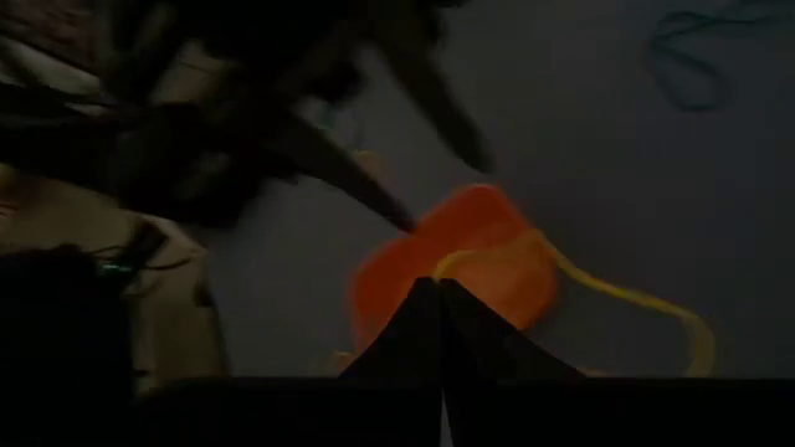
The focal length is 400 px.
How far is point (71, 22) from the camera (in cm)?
329.4
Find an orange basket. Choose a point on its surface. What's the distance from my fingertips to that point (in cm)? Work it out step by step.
Where the fingertips would meet: pixel (440, 294), depth ≈ 10.9 cm
Orange basket: pixel (473, 243), depth ≈ 34.5 cm
Forward = object depth - fingertip depth = 34.5 - 10.9 = 23.6 cm
Right of the fingertips ≈ 5.1 cm
Down from the fingertips ≈ -0.3 cm
Total distance = √(forward² + right² + down²) = √(23.6² + 5.1² + (-0.3)²) = 24.1 cm
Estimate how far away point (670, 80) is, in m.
0.297
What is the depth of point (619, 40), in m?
0.327
